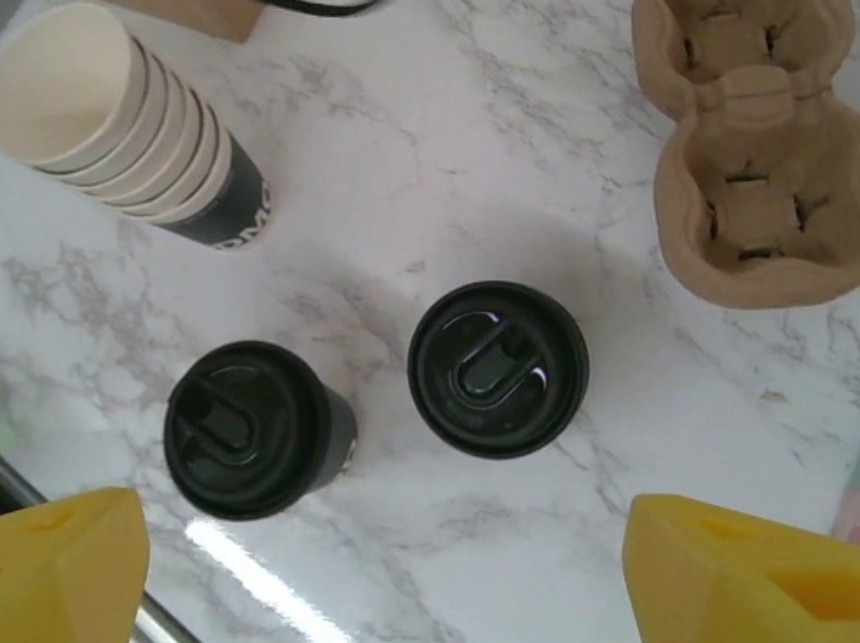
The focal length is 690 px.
The gap from the gripper tips to the lid located at (496, 351) is around 24.4 cm.
The approach-axis offset between the TCP and the brown pulp cup carrier is 29.2 cm.
Relative to the jaws, the side-to-side position of the brown pulp cup carrier is 21.6 cm right.
